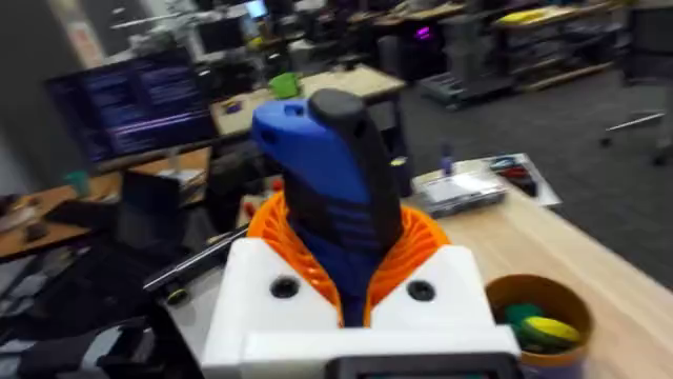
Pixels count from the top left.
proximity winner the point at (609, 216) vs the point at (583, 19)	point at (609, 216)
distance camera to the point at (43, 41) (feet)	8.8
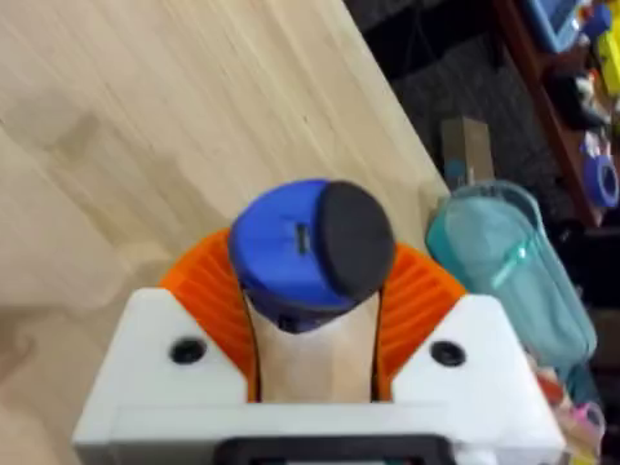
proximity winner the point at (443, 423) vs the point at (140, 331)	point at (443, 423)
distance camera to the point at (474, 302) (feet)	0.4
